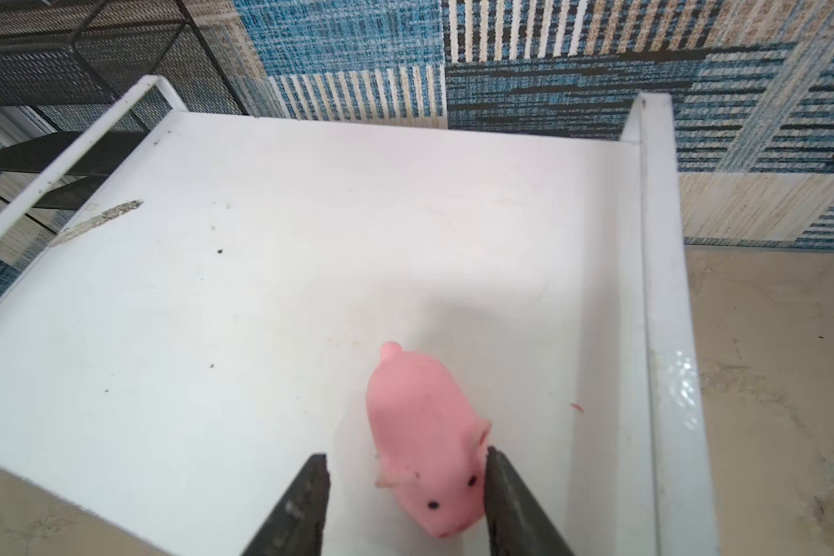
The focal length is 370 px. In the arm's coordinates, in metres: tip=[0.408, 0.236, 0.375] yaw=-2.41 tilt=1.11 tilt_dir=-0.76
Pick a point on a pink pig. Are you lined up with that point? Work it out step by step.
Pink pig: at (428, 429)
Spot straight below the gripper: (402, 479)
Error right in the image: about 0.008 m
Error up in the image: about 0.010 m
Image right, in the arm's axes = (cos(yaw), sin(yaw)) = (cos(-2.41), sin(-2.41)) = (-0.744, -0.668)
Image up, in the arm's axes = (-sin(yaw), cos(yaw)) = (0.668, -0.744)
Move = error right * image right + error up * image up = 0.008 * (-0.744, -0.668) + 0.010 * (0.668, -0.744) = (0.001, -0.013) m
New position = tip + move = (0.408, 0.236) + (0.001, -0.013) = (0.409, 0.223) m
Distance to move = sqrt(0.001^2 + (-0.013)^2) = 0.013 m
Lined up (within 0.02 m)? 0.013 < 0.02, so yes
